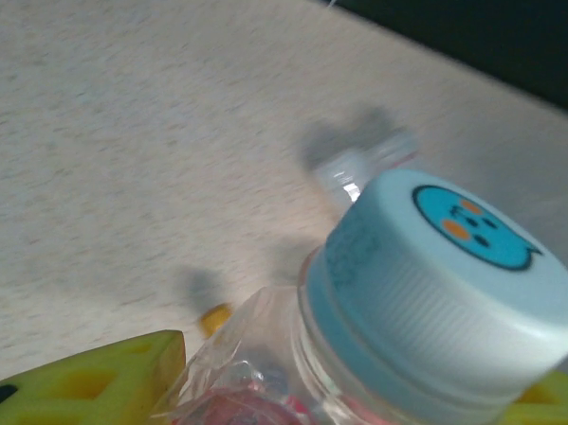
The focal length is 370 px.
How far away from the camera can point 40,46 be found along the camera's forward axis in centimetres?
34.1

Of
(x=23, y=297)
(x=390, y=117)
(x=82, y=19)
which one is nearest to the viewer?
(x=23, y=297)

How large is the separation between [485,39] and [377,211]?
0.570 m

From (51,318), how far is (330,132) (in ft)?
1.100

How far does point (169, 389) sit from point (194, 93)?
1.154 ft

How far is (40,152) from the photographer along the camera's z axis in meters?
0.324

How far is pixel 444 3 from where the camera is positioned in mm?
455

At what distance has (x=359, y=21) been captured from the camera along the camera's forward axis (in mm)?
491

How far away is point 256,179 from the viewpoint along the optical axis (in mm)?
392

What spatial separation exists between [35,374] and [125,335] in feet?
0.910

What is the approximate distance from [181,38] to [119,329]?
11.79 inches

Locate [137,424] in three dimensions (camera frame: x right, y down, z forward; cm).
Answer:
(-2.7, 3.9, 6.8)

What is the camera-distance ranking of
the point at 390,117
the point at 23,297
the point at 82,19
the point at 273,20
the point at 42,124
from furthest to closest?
the point at 390,117 → the point at 273,20 → the point at 82,19 → the point at 42,124 → the point at 23,297

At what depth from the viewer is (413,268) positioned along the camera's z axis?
49 mm

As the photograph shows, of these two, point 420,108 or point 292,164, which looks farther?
point 420,108

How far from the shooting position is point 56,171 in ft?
1.068

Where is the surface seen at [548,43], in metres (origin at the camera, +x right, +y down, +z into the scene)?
(0.358, -0.230, 0.492)

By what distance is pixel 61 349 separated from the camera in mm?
300

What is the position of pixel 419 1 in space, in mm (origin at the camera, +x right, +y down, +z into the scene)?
(170, -265, 458)

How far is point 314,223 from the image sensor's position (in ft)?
1.329

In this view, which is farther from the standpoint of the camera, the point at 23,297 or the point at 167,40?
the point at 167,40

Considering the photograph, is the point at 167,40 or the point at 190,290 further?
the point at 167,40

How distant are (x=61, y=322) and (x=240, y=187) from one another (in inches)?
7.80
